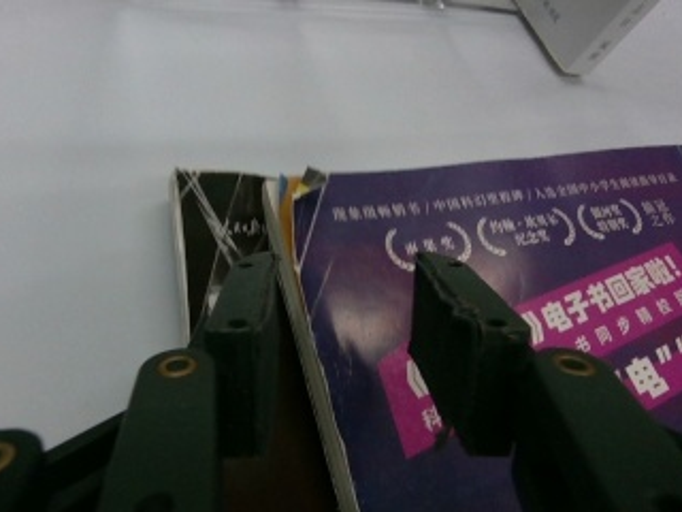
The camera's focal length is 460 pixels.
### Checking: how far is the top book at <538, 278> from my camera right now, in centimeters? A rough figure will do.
Roughly 15 centimeters from the viewpoint.

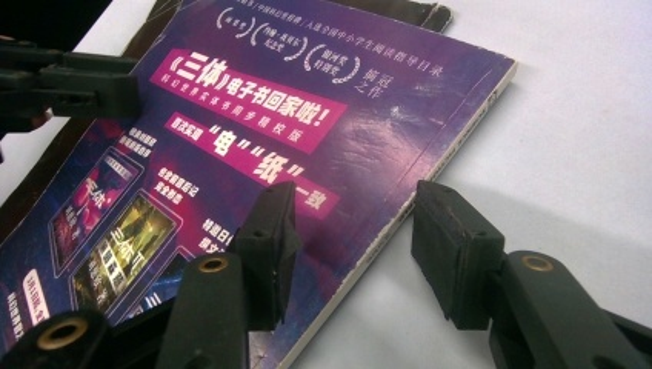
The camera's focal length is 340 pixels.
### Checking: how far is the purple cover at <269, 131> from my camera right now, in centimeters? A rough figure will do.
Roughly 14 centimeters from the viewpoint.

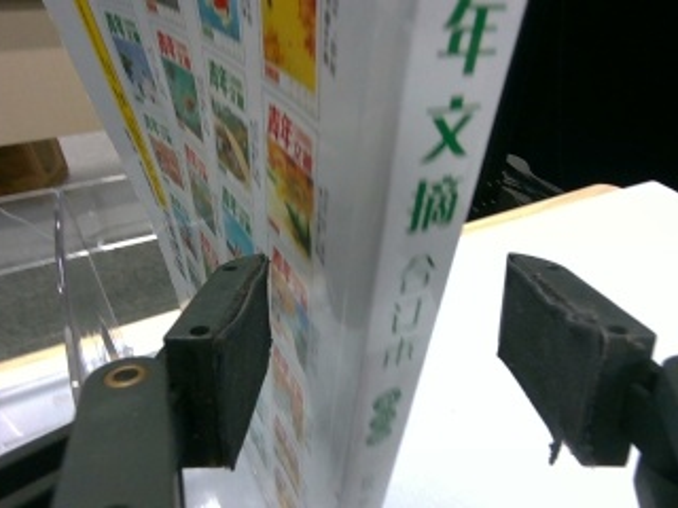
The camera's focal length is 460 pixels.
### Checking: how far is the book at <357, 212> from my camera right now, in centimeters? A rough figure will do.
Roughly 6 centimeters from the viewpoint.

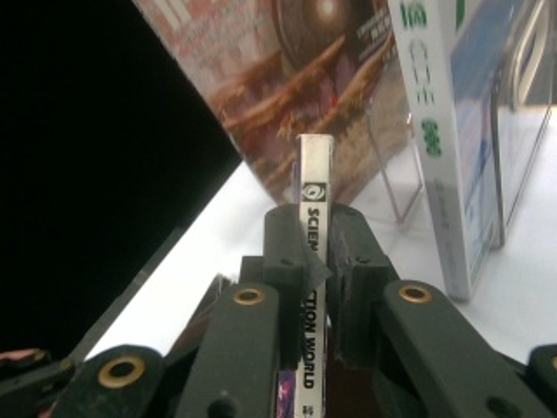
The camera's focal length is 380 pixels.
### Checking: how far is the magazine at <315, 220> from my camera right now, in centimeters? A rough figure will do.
Roughly 11 centimeters from the viewpoint.

